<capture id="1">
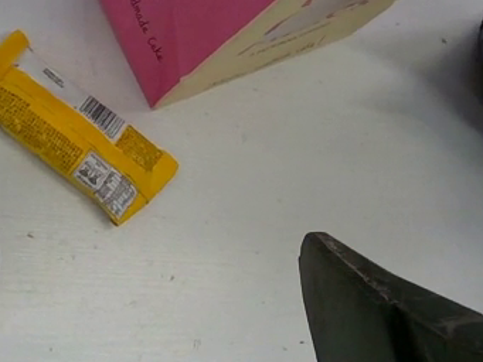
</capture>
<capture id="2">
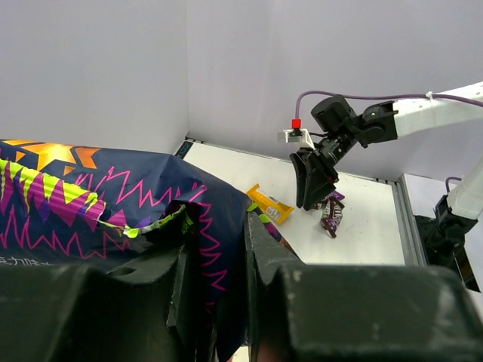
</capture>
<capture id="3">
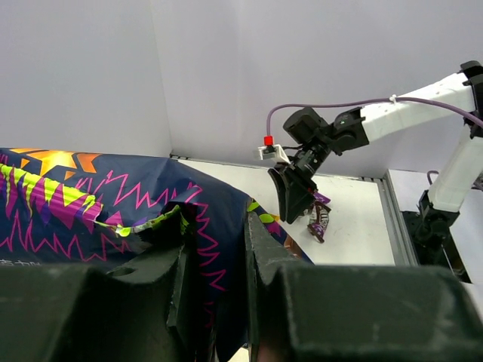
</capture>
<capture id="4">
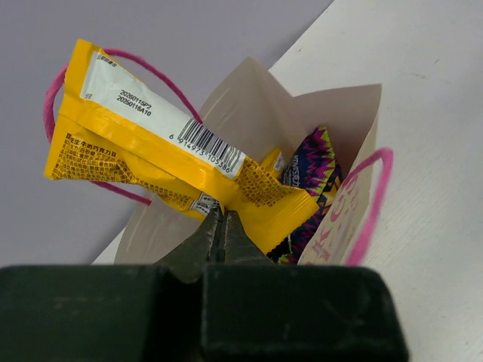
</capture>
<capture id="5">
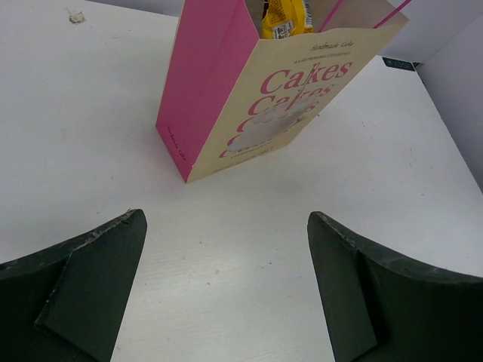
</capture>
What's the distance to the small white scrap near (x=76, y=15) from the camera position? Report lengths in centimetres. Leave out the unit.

50.2

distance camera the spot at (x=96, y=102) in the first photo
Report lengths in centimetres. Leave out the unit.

34.9

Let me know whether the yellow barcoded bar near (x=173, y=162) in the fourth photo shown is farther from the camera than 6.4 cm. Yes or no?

Yes

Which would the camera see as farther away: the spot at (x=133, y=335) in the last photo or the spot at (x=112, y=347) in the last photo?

spot at (x=133, y=335) in the last photo

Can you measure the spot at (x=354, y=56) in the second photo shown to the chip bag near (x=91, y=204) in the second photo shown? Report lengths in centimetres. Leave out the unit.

84.6

